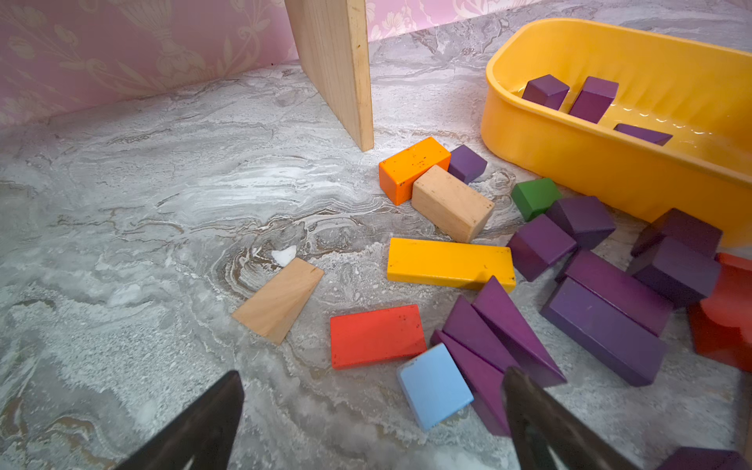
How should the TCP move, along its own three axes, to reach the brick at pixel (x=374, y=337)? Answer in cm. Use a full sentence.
Measured from the fingertips in the gripper's own frame, the brick at pixel (x=374, y=337) lies 0.1 cm to the right, 4.6 cm down and 6.0 cm forward.
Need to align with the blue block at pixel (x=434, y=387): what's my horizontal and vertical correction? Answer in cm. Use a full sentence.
The planar move that aligns the end effector with the blue block at pixel (x=434, y=387) is 3.3 cm to the right and 4.6 cm down.
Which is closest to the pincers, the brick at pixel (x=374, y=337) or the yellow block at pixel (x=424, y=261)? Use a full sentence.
Comparing the brick at pixel (x=374, y=337) with the yellow block at pixel (x=424, y=261), the fingertips are nearer to the brick.
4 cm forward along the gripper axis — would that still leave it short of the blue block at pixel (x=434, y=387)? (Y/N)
N
